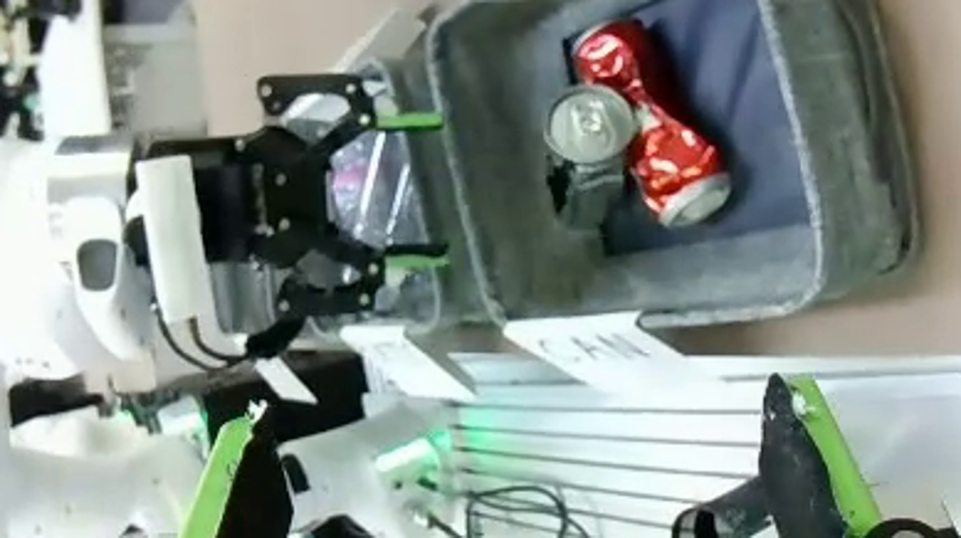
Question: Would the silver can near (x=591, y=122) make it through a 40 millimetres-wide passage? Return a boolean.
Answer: False

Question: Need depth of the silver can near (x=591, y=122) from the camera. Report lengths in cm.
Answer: 53.4

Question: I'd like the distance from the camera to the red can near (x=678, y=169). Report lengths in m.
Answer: 0.530

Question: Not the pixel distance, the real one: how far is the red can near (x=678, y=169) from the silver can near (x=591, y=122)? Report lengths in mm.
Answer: 59

